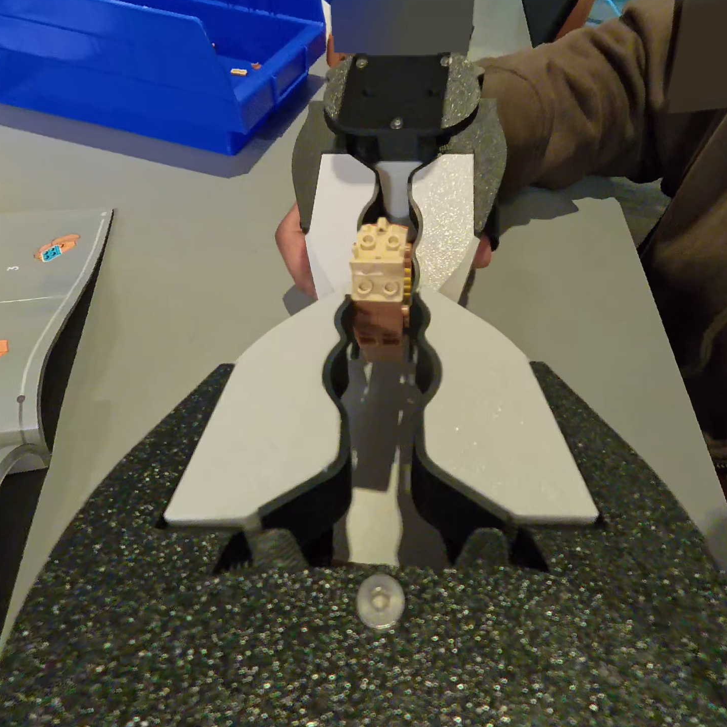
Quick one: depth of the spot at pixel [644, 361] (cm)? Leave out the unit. 24.7
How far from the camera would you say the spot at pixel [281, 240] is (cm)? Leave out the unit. 21.3
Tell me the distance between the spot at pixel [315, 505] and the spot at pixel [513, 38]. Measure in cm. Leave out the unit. 100.2
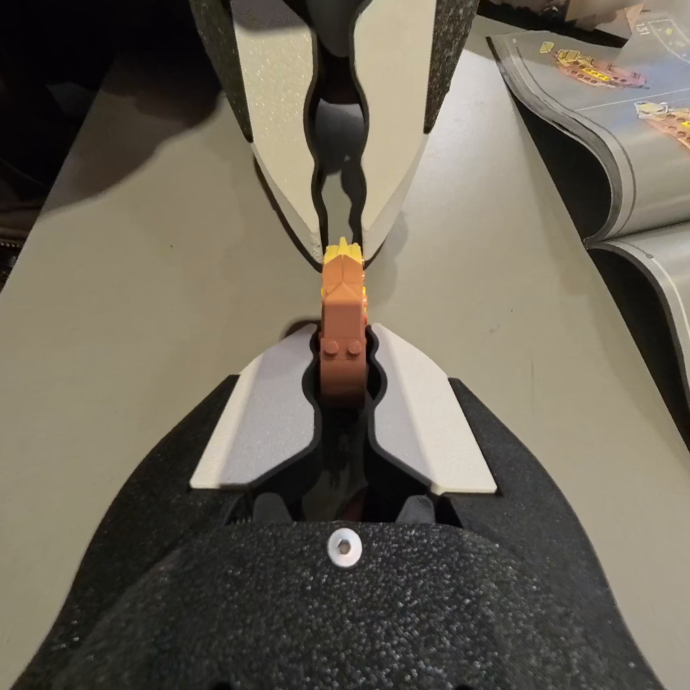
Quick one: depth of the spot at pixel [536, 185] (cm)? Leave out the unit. 17.8
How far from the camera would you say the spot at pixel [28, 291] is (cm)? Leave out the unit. 16.3
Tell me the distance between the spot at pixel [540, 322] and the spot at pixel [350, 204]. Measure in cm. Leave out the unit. 12.8
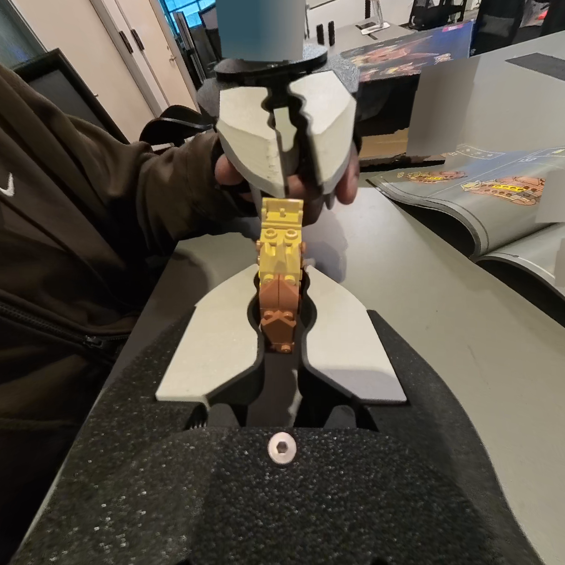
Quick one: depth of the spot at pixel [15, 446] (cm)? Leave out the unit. 15.6
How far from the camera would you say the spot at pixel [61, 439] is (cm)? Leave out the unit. 18.3
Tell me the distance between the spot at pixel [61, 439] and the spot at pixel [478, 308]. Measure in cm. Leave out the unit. 33.1
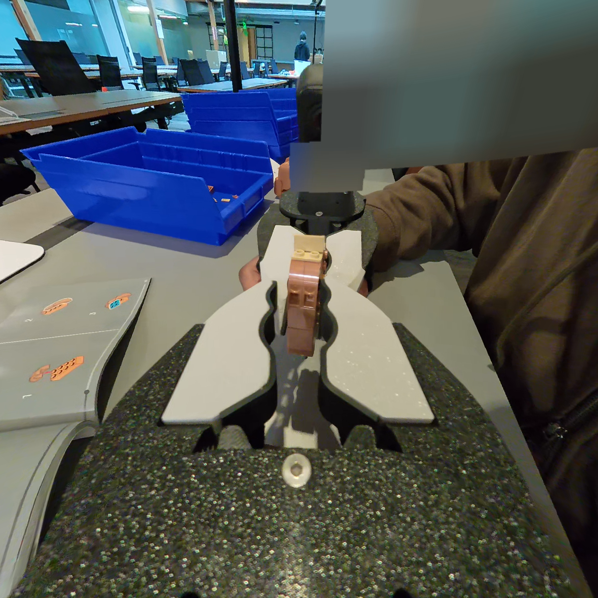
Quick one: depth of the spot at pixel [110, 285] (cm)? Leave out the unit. 30.5
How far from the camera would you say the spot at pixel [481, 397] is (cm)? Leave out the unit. 22.1
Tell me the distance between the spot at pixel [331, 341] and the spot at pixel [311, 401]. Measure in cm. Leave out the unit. 14.5
